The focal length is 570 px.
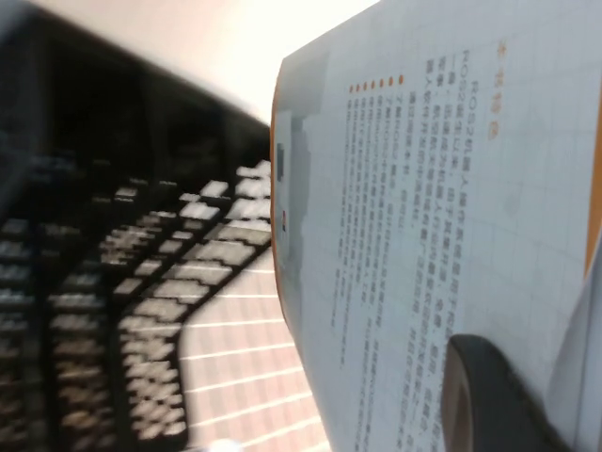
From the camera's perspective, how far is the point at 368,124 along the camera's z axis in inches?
6.81

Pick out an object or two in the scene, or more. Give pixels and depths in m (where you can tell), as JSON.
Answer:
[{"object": "white book", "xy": [442, 217], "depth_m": 0.133}, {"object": "blurred stand", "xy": [114, 283]}]

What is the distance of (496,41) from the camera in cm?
11.7

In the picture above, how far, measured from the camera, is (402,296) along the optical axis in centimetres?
15.0

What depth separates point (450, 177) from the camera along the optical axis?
130 mm

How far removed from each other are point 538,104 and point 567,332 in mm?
42

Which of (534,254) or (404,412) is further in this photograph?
(404,412)

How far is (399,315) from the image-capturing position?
151mm

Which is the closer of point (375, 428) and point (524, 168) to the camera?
point (524, 168)

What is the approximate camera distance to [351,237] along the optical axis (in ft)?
0.60

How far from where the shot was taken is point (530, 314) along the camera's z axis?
0.343 feet

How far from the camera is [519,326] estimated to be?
0.11 metres

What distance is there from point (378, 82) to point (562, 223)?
8.3cm

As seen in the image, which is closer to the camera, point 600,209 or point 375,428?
point 600,209

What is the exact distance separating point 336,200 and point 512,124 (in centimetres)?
9.0

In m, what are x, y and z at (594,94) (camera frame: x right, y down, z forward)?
(0.049, -0.023, 0.094)

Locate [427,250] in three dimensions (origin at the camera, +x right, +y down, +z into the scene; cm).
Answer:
(3.2, 0.4, 13.9)
